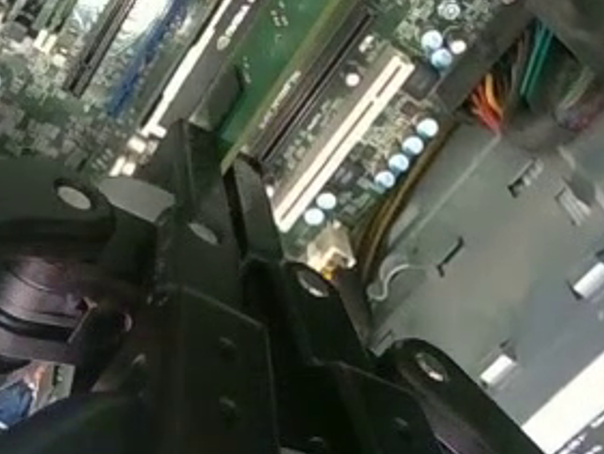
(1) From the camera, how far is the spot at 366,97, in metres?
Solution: 0.34 m.
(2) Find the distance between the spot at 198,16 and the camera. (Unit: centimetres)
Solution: 33 cm.
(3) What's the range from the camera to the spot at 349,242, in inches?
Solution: 15 in.
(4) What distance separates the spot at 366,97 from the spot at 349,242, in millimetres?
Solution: 67 mm.
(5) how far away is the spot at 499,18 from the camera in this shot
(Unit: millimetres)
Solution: 331 mm.
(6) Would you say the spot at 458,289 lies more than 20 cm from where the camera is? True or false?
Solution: True.
